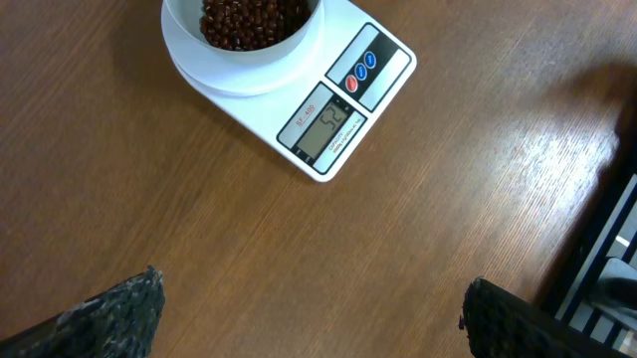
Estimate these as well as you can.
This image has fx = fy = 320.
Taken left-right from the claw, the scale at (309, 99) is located one centimetre to the left.
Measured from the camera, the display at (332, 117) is twenty-nine centimetres away.
